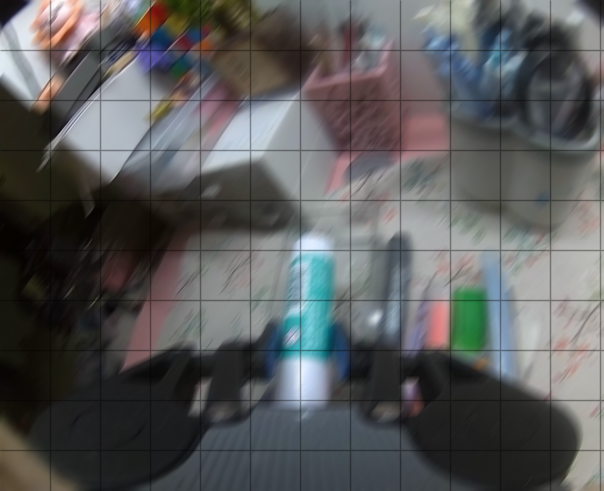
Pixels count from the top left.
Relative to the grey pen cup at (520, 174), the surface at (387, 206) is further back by 10cm.
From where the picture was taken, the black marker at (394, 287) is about 19cm away.
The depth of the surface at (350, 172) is 28cm.
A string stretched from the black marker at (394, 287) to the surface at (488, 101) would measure 14cm.
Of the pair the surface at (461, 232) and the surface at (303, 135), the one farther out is the surface at (303, 135).
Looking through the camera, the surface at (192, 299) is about 30cm away.
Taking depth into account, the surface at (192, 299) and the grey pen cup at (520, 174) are 33cm apart.
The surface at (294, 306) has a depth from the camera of 14cm.
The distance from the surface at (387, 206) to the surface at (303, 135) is 10cm.
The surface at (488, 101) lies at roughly 12cm from the camera.
